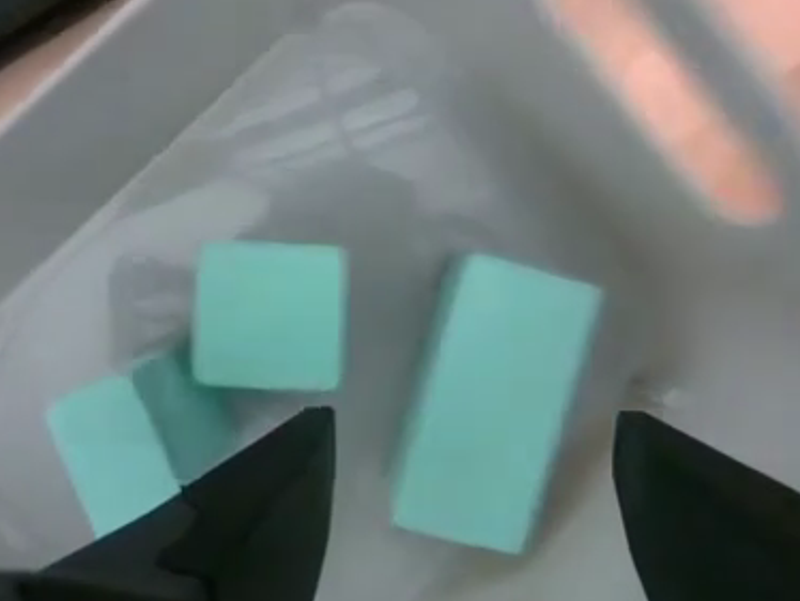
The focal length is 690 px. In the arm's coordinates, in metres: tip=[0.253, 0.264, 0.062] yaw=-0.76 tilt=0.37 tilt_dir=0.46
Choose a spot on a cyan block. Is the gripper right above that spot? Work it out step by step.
Cyan block: pixel (518, 313)
Where the gripper would land: (456, 427)
Offset right in the picture ~ 0.012 m
Offset up in the picture ~ 0.021 m
Picture right, in the arm's axes = (cos(yaw), sin(yaw)) = (cos(-0.76), sin(-0.76)) = (0.725, -0.689)
Picture up, in the arm's axes = (-sin(yaw), cos(yaw)) = (0.689, 0.725)
Move = offset right * picture right + offset up * picture up = 0.012 * (0.725, -0.689) + 0.021 * (0.689, 0.725) = (0.023, 0.007) m
New position = tip + move = (0.253, 0.264) + (0.023, 0.007) = (0.276, 0.271) m
Length of the move = sqrt(0.023**2 + 0.007**2) = 0.024 m
Lined up (within 0.02 m)? 0.024 >= 0.02, so no
